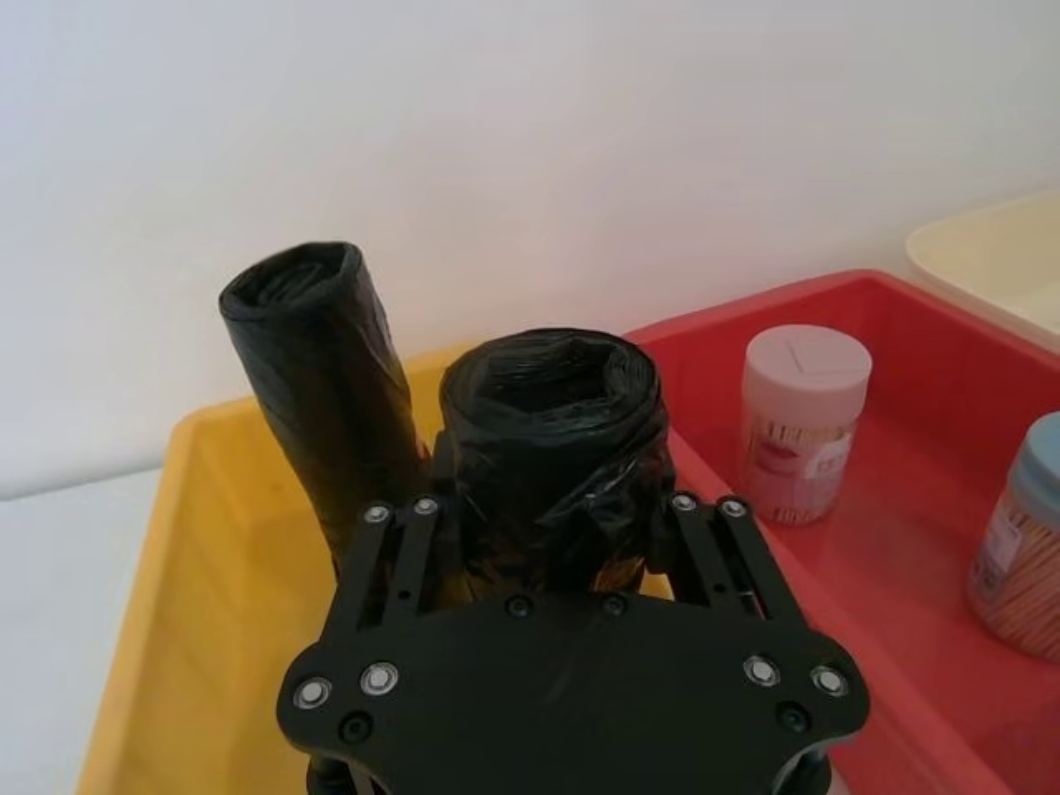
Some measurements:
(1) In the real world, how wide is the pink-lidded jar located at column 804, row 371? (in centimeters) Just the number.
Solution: 4.6
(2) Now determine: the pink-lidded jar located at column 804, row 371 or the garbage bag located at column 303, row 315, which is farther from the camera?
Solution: pink-lidded jar
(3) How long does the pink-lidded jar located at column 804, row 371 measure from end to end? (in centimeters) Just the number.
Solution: 9.3
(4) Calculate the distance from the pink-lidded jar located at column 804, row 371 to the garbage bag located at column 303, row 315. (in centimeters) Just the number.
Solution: 20.1
